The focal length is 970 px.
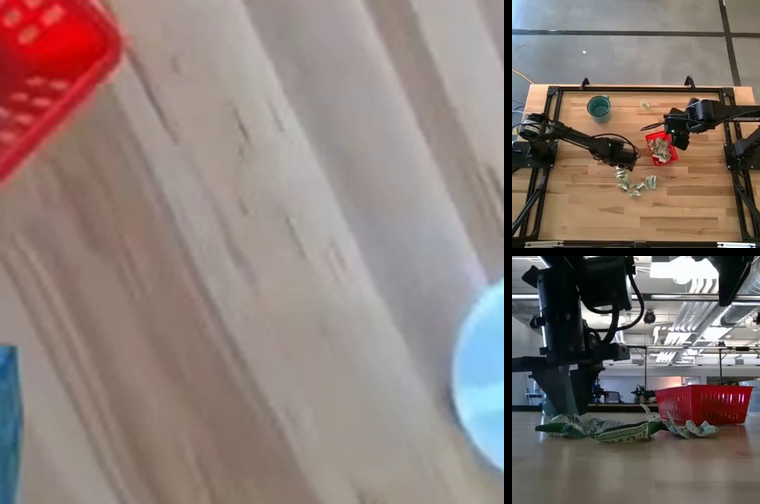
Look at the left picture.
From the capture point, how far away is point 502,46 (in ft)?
1.269

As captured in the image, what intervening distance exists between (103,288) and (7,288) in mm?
33

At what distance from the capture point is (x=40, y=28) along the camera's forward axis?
11.43 inches

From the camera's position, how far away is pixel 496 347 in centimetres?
36.3

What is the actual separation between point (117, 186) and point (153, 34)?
54 mm

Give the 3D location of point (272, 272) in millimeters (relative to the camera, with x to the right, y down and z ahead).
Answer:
(7, 7, 360)

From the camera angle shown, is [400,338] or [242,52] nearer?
[242,52]

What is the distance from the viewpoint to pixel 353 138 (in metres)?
0.367

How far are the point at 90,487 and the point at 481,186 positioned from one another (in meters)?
0.190

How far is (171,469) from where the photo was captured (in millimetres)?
353

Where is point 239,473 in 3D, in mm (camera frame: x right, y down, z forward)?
(-5, 81, 363)

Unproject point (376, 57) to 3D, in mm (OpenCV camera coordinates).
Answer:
(47, -73, 367)

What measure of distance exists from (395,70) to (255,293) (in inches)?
3.96

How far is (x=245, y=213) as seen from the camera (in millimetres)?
353

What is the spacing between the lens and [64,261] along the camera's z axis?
330 mm

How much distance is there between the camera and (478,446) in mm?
395

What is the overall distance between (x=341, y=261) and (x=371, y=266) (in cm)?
1.3

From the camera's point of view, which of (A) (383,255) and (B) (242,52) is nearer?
(B) (242,52)

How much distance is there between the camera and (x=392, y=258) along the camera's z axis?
14.89 inches

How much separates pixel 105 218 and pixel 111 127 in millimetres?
32
